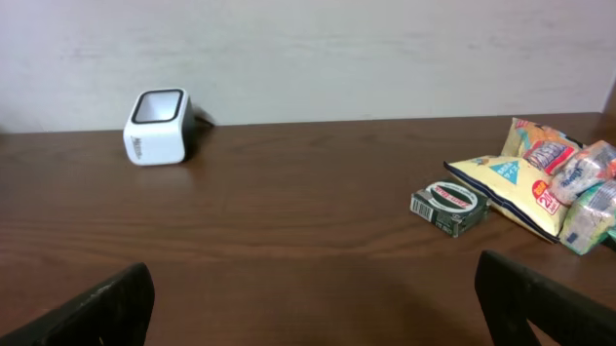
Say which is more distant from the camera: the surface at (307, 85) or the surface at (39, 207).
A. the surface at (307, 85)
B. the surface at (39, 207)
A
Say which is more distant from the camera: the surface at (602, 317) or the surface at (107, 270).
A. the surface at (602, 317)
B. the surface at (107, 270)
B
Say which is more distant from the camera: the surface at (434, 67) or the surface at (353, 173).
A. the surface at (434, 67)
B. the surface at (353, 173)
A
